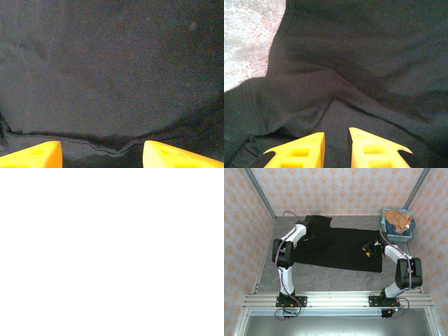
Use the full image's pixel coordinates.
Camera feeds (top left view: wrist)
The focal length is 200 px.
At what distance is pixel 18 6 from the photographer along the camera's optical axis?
188mm

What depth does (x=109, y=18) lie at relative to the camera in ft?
0.442

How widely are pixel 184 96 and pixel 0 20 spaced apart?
21.0 centimetres

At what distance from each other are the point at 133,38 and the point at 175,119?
6.2 centimetres

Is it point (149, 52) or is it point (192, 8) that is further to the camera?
point (149, 52)

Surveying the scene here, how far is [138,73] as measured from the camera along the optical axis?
5.55 inches

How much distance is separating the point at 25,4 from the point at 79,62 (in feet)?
0.252

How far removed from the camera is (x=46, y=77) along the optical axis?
211 mm

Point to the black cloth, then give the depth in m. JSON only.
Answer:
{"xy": [105, 30], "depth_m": 0.141}

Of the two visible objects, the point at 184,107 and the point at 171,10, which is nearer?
the point at 171,10

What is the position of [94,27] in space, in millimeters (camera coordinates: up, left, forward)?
(42, 13, 146)

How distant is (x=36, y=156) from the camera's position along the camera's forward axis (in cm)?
7.4

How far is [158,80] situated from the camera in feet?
0.442

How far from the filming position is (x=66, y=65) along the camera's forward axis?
183mm

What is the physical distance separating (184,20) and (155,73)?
0.038 m

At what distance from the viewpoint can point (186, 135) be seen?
140 millimetres

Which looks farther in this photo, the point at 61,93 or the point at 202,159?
the point at 61,93

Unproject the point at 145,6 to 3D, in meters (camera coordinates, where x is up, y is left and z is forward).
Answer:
(0.046, -0.020, 0.117)
